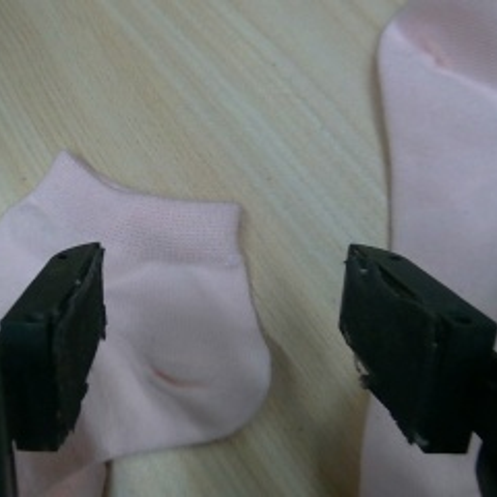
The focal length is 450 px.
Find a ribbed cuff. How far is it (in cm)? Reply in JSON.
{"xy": [164, 228], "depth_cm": 13.7}
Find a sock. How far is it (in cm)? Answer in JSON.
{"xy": [179, 373], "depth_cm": 12.8}
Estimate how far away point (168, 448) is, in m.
0.12
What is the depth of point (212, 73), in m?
0.15
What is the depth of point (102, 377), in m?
0.13
